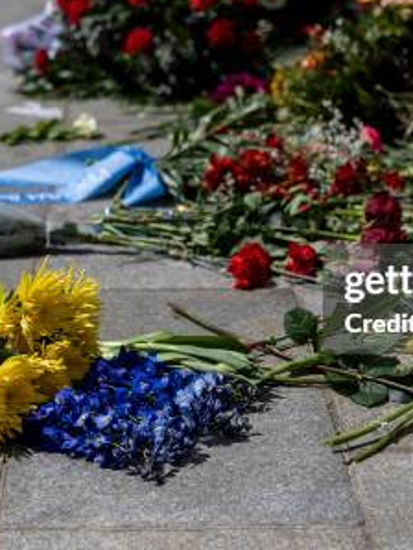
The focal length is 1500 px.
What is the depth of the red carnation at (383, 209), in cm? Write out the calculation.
Edges: (364, 210), (402, 210)
Real size ~ 10.8 cm
Size in the image = 402 - 364 = 38 px
Distance from the camera = focal length * real size / size in the image = 1500 * 10.8 / 38 = 426.3 cm
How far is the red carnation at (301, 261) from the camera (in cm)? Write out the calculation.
Edges: (285, 263), (322, 263)
Real size ~ 10.5 cm
Size in the image = 322 - 285 = 37 px
Distance from the camera = focal length * real size / size in the image = 1500 * 10.5 / 37 = 425.7 cm
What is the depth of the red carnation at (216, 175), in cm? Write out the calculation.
Edges: (226, 155), (209, 191)
Real size ~ 13.1 cm
Size in the image = sqrt((226 - 209)**2 + (191 - 155)**2) = 40 px
Distance from the camera = focal length * real size / size in the image = 1500 * 13.1 / 40 = 491.2 cm
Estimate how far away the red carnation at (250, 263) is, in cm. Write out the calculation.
Edges: (250, 241), (250, 290)
Real size ~ 13.8 cm
Size in the image = 290 - 241 = 49 px
Distance from the camera = focal length * real size / size in the image = 1500 * 13.8 / 49 = 422.4 cm
